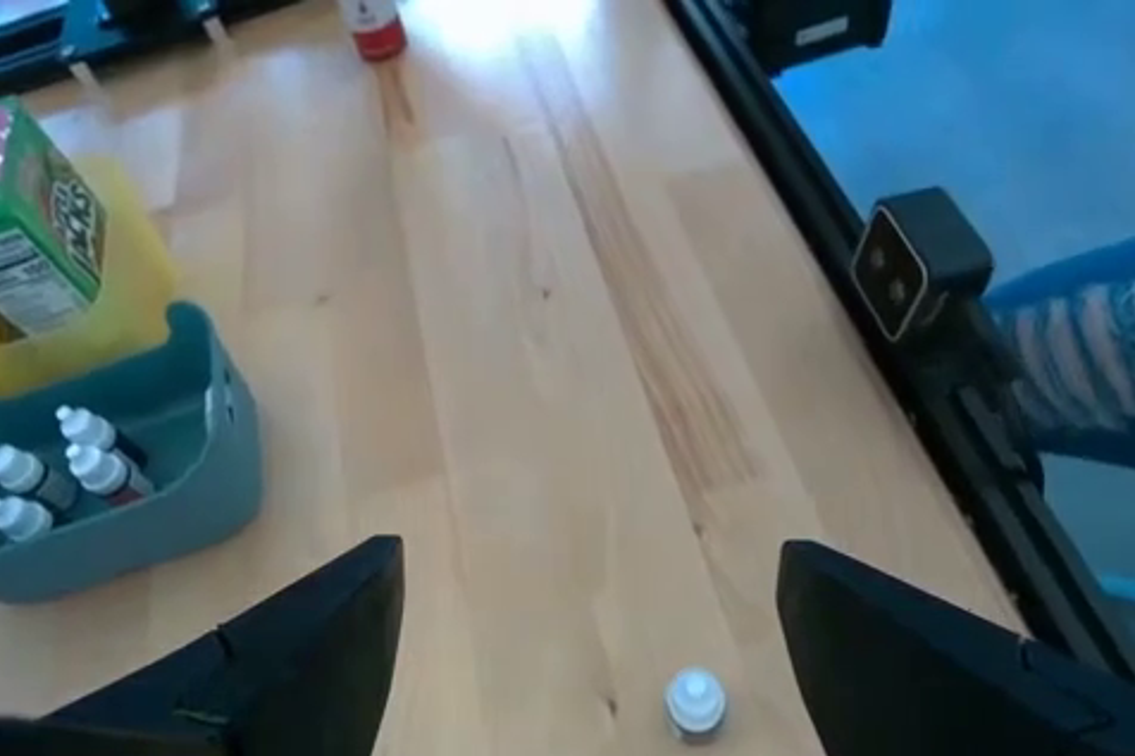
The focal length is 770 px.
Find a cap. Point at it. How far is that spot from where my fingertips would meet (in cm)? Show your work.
Where the fingertips would meet: at (589, 571), depth ≈ 11.0 cm
Cap: at (692, 695), depth ≈ 23.4 cm
Ahead = object depth - fingertip depth = 23.4 - 11.0 = 12.4 cm
Right of the fingertips ≈ 4.3 cm
Down from the fingertips ≈ 6.0 cm
Distance = √(ahead² + right² + down²) = √(12.4² + 4.3² + 6.0²) = 14.4 cm
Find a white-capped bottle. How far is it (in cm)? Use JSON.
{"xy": [20, 516], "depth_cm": 32.5}
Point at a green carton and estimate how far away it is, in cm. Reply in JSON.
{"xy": [10, 215], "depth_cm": 31.4}
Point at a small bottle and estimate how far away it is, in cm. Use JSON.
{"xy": [15, 466], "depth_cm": 34.2}
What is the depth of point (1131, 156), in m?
1.38
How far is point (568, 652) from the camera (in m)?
0.29
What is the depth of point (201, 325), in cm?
34.6
